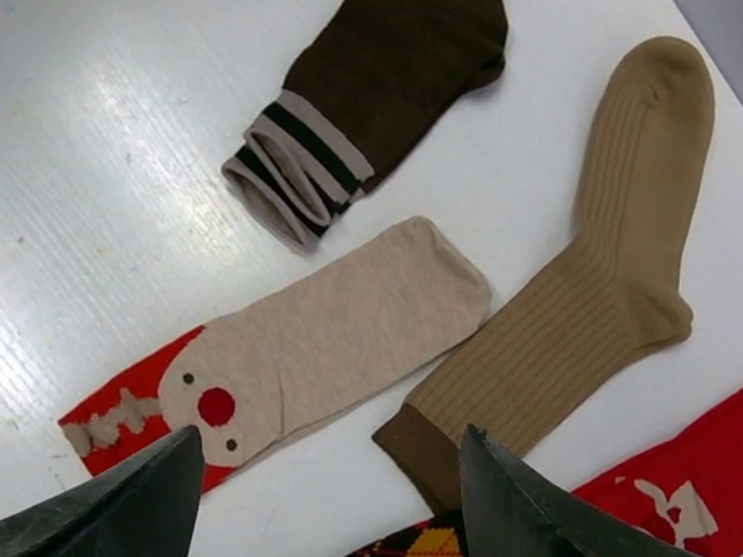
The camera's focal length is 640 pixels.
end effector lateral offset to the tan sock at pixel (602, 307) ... Right by 16 centimeters.
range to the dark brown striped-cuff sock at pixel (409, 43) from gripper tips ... 31 centimeters.
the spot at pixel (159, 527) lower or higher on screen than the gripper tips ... Lower.
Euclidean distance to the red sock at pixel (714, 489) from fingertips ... 35 centimeters.
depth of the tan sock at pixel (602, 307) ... 39 centimeters.
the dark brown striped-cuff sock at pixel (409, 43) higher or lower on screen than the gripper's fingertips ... Higher.
